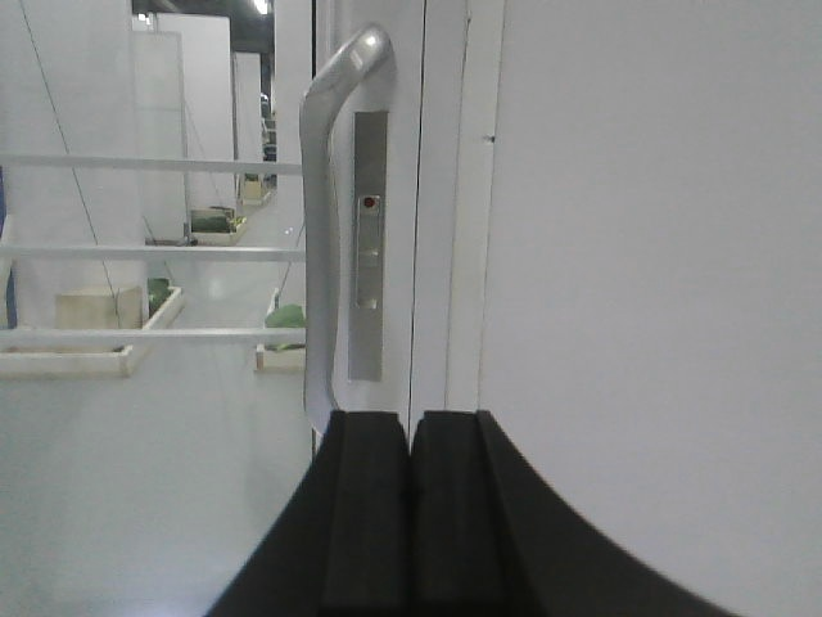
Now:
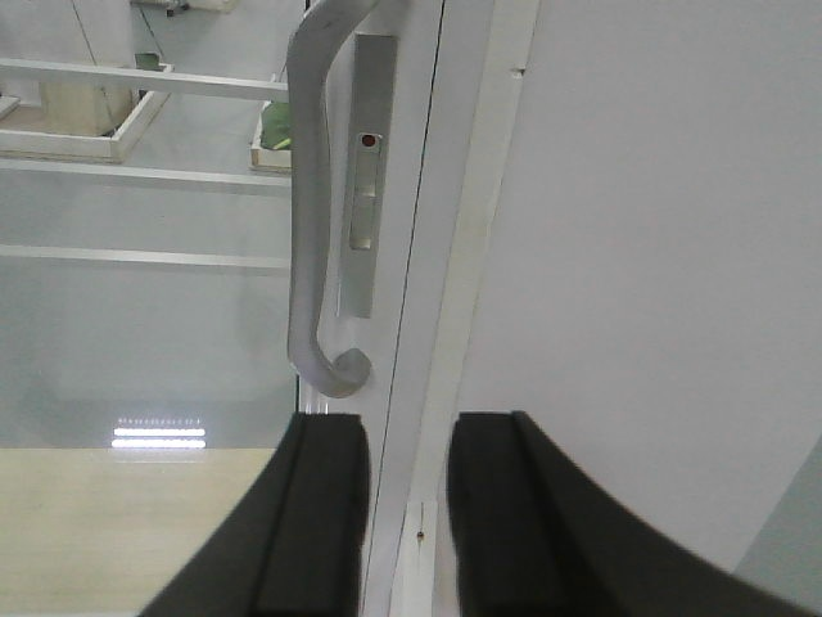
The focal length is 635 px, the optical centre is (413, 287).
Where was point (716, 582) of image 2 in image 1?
on the gripper
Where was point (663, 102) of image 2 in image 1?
[618, 158]
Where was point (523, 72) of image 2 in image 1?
[493, 140]
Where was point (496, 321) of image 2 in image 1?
[504, 383]
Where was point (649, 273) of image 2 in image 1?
[641, 322]
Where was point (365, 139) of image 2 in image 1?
[366, 201]
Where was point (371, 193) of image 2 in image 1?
[374, 252]
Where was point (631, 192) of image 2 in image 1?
[607, 242]
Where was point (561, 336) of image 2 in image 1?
[570, 396]
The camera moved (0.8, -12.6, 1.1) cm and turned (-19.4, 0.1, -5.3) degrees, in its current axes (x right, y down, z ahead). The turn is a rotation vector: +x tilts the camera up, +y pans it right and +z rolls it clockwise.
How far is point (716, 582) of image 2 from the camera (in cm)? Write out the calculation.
In image 1: it moves with the camera, so can't triangulate
Depth ≈ 6.8 cm
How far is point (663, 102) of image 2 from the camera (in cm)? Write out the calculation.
In image 1: (618, 158)
Lens distortion: small
Corrected for the turn = (618, 158) rotated by (19.4, -0.1, 5.3) degrees = (668, -68)
Disparity in y = -68 − 102 = -170 px
Pixels from centre = -68 − 287 = -355 px
Depth = (focal length × move down − pixels from centre × move ahead) / disparity = (635 × (-12.6) − (-355) × 1.1) / (-170) = (-8001 − (-390.5)) / (-170) = -7610.5 / (-170) = 44.8 cm
